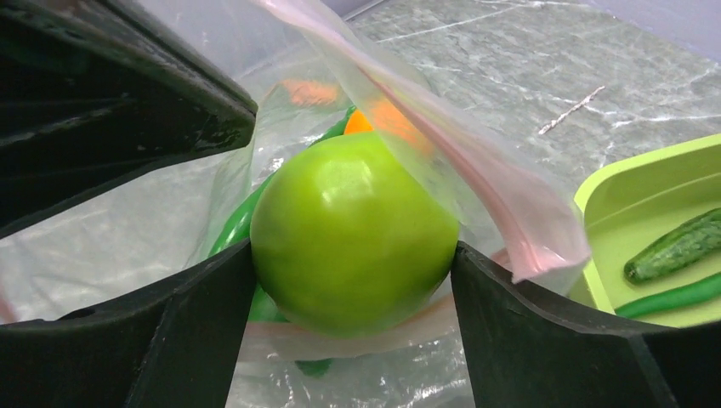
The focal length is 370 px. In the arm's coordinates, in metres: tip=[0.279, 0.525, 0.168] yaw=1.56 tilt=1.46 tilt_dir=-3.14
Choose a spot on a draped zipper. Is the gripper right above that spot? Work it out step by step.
Draped zipper: pixel (473, 174)
Going straight down, the gripper lands at: (352, 248)
Gap right in the picture ≈ 0.040 m
Gap up in the picture ≈ -0.005 m (measured parallel to the ground, though from here the point appears above the landing spot)
Picture right, in the arm's axes = (cos(yaw), sin(yaw)) = (cos(1.56), sin(1.56)) = (0.011, 1.000)
Picture up, in the arm's axes = (-sin(yaw), cos(yaw)) = (-1.000, 0.011)
Move = gap right * picture right + gap up * picture up = 0.040 * (0.011, 1.000) + (-0.005) * (-1.000, 0.011) = (0.005, 0.040) m
Target = tip + move = (0.279, 0.525) + (0.005, 0.040) = (0.284, 0.565) m
Length of the move = sqrt(0.005^2 + 0.040^2) = 0.040 m
Lined up (within 0.02 m)? 0.040 >= 0.02, so no
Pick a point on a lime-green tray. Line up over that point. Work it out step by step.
Lime-green tray: pixel (655, 200)
Going straight down, the gripper lands at: (352, 248)
Gap right in the picture ≈ 0.221 m
Gap up in the picture ≈ 0.094 m
Picture right, in the arm's axes = (cos(yaw), sin(yaw)) = (cos(1.56), sin(1.56)) = (0.011, 1.000)
Picture up, in the arm's axes = (-sin(yaw), cos(yaw)) = (-1.000, 0.011)
Move = gap right * picture right + gap up * picture up = 0.221 * (0.011, 1.000) + 0.094 * (-1.000, 0.011) = (-0.092, 0.222) m
Target = tip + move = (0.279, 0.525) + (-0.092, 0.222) = (0.187, 0.747) m
Length of the move = sqrt((-0.092)^2 + 0.222^2) = 0.240 m
Lined up before moving (within 0.02 m)? 0.240 >= 0.02, so no
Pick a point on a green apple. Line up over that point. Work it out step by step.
Green apple: pixel (353, 229)
Going straight down, the gripper lands at: (352, 248)
Gap right in the picture ≈ 0.005 m
Gap up in the picture ≈ -0.013 m (measured parallel to the ground, though from here the point appears above the landing spot)
Picture right, in the arm's axes = (cos(yaw), sin(yaw)) = (cos(1.56), sin(1.56)) = (0.011, 1.000)
Picture up, in the arm's axes = (-sin(yaw), cos(yaw)) = (-1.000, 0.011)
Move = gap right * picture right + gap up * picture up = 0.005 * (0.011, 1.000) + (-0.013) * (-1.000, 0.011) = (0.013, 0.005) m
Target = tip + move = (0.279, 0.525) + (0.013, 0.005) = (0.292, 0.530) m
Length of the move = sqrt(0.013^2 + 0.005^2) = 0.014 m
Lined up before moving (within 0.02 m)? 0.014 < 0.02, so yes
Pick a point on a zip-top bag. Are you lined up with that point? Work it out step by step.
Zip-top bag: pixel (127, 246)
Going straight down, the gripper lands at: (352, 248)
Gap right in the picture ≈ -0.228 m
Gap up in the picture ≈ 0.083 m
Picture right, in the arm's axes = (cos(yaw), sin(yaw)) = (cos(1.56), sin(1.56)) = (0.011, 1.000)
Picture up, in the arm's axes = (-sin(yaw), cos(yaw)) = (-1.000, 0.011)
Move = gap right * picture right + gap up * picture up = -0.228 * (0.011, 1.000) + 0.083 * (-1.000, 0.011) = (-0.086, -0.227) m
Target = tip + move = (0.279, 0.525) + (-0.086, -0.227) = (0.193, 0.298) m
Length of the move = sqrt((-0.086)^2 + (-0.227)^2) = 0.243 m
Lined up (within 0.02 m)? 0.243 >= 0.02, so no
